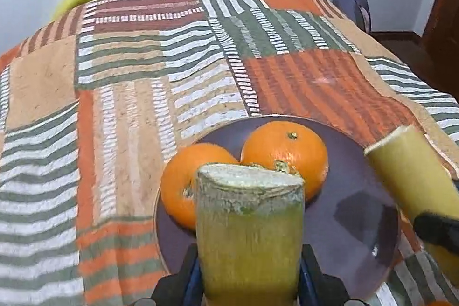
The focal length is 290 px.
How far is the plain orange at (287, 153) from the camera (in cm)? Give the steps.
Real size ≈ 6.5 cm
Opposite edges: (251, 132), (326, 175)
Size in the image = sqrt((326 - 251)^2 + (175 - 132)^2) = 86 px
Depth = focal length * real size / size in the image = 290 * 6.5 / 86 = 21.9 cm
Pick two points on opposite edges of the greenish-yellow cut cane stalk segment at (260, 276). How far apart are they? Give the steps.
Real size ≈ 3.4 cm
Opposite edges: (202, 274), (299, 279)
Size in the image = sqrt((299 - 202)^2 + (279 - 274)^2) = 97 px
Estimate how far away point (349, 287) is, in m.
0.188
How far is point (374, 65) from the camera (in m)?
0.395
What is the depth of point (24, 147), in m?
0.266
